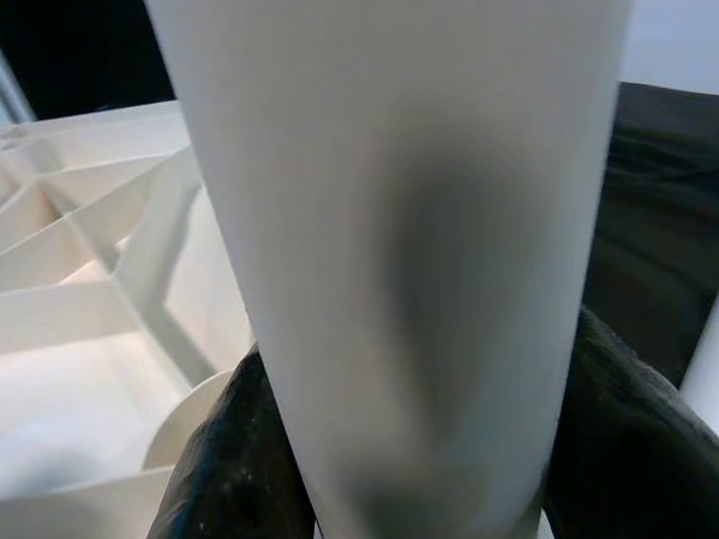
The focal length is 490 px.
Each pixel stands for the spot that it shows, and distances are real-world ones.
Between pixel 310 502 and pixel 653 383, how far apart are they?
0.156 ft

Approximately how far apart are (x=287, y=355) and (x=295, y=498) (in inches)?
0.90

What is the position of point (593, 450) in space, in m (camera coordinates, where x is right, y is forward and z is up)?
(0.029, 0.060, -0.023)

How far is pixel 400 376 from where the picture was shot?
0.051m

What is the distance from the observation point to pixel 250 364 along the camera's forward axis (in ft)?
0.224

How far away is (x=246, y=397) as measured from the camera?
0.208 feet

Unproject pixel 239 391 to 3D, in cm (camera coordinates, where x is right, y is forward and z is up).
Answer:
(-1.6, 6.4, -1.6)

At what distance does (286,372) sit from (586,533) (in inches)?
1.76

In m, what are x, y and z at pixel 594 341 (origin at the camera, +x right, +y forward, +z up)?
(0.032, 0.065, -0.010)

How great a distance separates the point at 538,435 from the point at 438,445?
0.045 feet

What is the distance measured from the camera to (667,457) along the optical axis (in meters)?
0.055

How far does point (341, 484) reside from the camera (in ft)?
0.195

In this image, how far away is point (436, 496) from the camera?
0.057m

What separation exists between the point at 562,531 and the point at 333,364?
43 mm

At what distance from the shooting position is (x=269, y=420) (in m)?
0.061

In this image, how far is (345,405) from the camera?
53 millimetres

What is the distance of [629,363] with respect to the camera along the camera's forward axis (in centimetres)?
6.2

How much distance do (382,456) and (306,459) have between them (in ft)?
0.037
